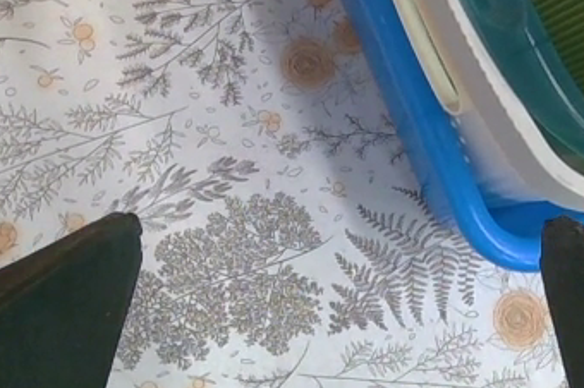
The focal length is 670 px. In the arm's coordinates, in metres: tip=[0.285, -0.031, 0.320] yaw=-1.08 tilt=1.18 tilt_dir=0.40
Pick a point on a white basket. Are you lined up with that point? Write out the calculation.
White basket: pixel (517, 167)
Where the gripper would land if lowered vertically: (245, 303)
Error right in the image ≈ 0.107 m
Error up in the image ≈ 0.050 m
Image right, in the arm's axes = (cos(yaw), sin(yaw)) = (cos(-1.08), sin(-1.08)) = (0.471, -0.882)
Image up, in the arm's axes = (-sin(yaw), cos(yaw)) = (0.882, 0.471)
Move = error right × image right + error up × image up = 0.107 × (0.471, -0.882) + 0.050 × (0.882, 0.471) = (0.094, -0.071) m
Target = tip + move = (0.285, -0.031) + (0.094, -0.071) = (0.379, -0.102) m
Length of the move = √(0.094² + (-0.071)²) = 0.118 m
Lined up (within 0.02 m)? 0.118 ≥ 0.02, so no
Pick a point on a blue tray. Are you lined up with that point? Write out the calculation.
Blue tray: pixel (504, 234)
Where the gripper would land if lowered vertically: (245, 303)
Error right in the image ≈ 0.127 m
Error up in the image ≈ 0.030 m
Image right, in the arm's axes = (cos(yaw), sin(yaw)) = (cos(-1.08), sin(-1.08)) = (0.471, -0.882)
Image up, in the arm's axes = (-sin(yaw), cos(yaw)) = (0.882, 0.471)
Move = error right × image right + error up × image up = 0.127 × (0.471, -0.882) + 0.030 × (0.882, 0.471) = (0.086, -0.098) m
Target = tip + move = (0.285, -0.031) + (0.086, -0.098) = (0.371, -0.129) m
Length of the move = √(0.086² + (-0.098)²) = 0.130 m
Lined up (within 0.02 m)? 0.130 ≥ 0.02, so no
